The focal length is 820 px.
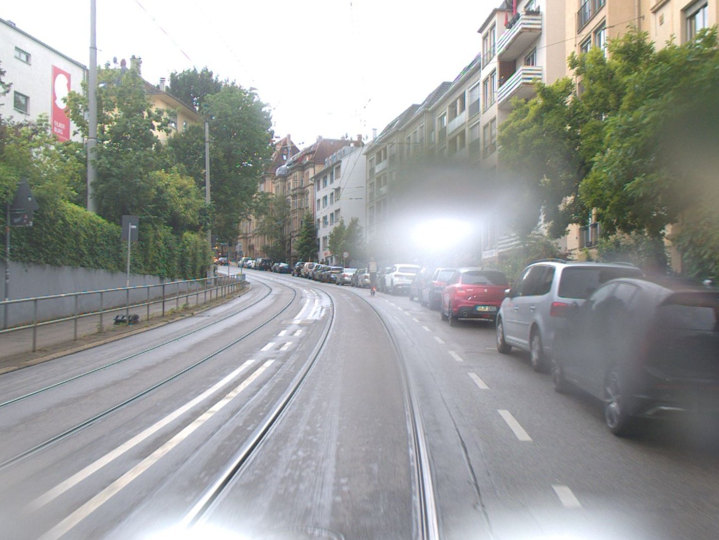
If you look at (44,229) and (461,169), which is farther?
(461,169)

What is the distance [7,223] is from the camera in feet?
60.9

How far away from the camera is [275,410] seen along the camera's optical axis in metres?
8.48

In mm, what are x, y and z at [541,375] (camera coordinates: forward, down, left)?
(11668, 1436, -2603)

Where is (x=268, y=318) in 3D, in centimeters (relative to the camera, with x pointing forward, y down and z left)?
(2402, 136, 267)

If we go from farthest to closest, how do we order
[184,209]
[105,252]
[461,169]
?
1. [461,169]
2. [184,209]
3. [105,252]

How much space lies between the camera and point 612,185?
55.9 feet

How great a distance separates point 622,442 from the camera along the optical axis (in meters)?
7.23

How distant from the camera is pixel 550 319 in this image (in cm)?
1204

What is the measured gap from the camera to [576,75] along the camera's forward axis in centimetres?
2115

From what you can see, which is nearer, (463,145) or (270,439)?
(270,439)

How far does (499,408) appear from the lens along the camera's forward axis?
29.3ft

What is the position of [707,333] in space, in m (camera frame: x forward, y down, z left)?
(6.55, 0.49, -2.79)

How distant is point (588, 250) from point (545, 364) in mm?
16510

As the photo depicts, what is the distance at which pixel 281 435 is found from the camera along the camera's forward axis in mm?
7384

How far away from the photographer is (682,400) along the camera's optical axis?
701 centimetres

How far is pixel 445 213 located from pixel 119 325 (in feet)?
173

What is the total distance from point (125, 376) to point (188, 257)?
31.4 m

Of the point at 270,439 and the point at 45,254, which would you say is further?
the point at 45,254

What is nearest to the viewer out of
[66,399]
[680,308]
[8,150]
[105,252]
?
[680,308]

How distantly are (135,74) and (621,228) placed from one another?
18.5m

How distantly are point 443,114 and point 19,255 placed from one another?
55732mm

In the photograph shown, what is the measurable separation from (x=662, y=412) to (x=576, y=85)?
49.9 feet
